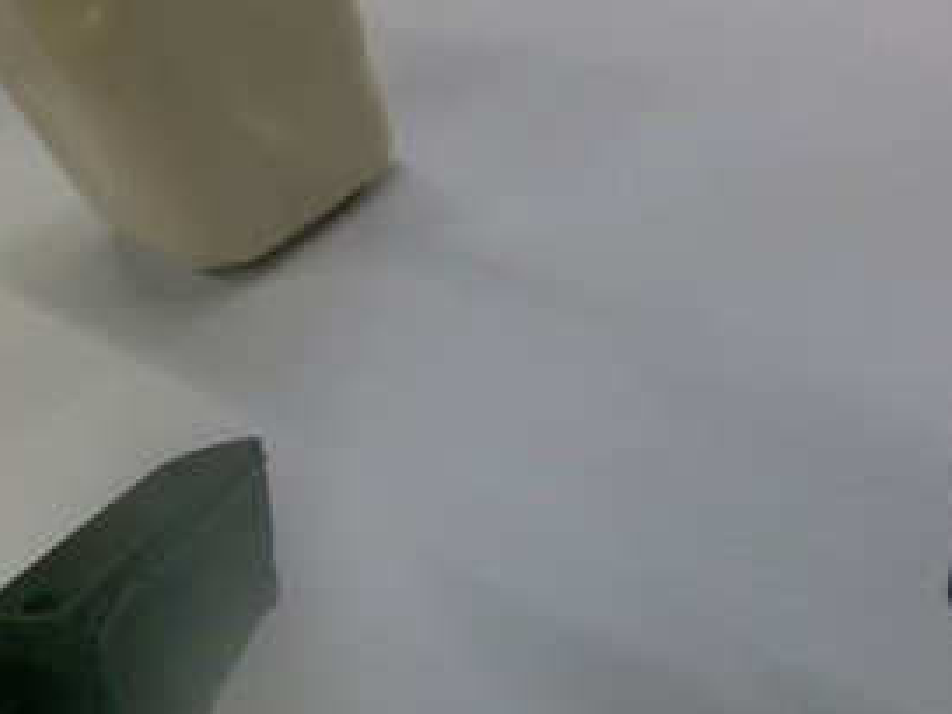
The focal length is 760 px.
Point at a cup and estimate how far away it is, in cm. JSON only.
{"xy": [194, 113], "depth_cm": 18.2}
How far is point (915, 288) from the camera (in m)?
0.181
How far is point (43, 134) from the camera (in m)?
0.206
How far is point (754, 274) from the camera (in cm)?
19.2
